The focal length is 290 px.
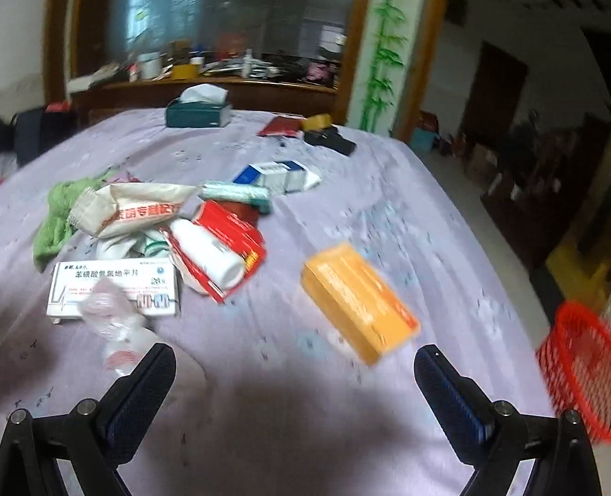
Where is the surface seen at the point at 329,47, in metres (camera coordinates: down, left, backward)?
(-0.760, -0.096, -0.889)

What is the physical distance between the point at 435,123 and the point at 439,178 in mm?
1329

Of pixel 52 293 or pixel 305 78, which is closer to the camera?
pixel 52 293

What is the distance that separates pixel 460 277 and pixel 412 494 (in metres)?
0.240

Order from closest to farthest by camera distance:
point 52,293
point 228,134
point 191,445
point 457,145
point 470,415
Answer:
point 470,415 < point 191,445 < point 52,293 < point 228,134 < point 457,145

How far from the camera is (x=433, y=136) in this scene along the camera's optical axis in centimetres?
364.4

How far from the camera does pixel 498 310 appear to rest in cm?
25.3

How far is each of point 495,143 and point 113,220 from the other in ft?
16.876

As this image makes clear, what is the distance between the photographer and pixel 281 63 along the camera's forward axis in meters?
0.861

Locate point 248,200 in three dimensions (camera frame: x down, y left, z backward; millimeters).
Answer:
(-50, 60, -296)

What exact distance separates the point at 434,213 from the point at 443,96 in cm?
439.5

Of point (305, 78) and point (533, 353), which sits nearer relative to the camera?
point (533, 353)

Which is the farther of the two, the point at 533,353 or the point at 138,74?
the point at 138,74

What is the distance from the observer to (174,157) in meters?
0.446

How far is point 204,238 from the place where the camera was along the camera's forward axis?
0.756 feet

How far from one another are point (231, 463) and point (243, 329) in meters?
0.102

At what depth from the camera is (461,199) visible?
2552 mm

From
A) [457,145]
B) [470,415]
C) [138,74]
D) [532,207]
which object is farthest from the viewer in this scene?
[457,145]

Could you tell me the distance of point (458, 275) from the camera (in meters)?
0.298

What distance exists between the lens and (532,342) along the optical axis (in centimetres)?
121.8

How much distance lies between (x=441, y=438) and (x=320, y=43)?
1165 mm

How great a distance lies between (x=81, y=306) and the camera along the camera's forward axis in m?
0.160

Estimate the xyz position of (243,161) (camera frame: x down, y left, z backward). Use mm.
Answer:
(-148, 103, -463)
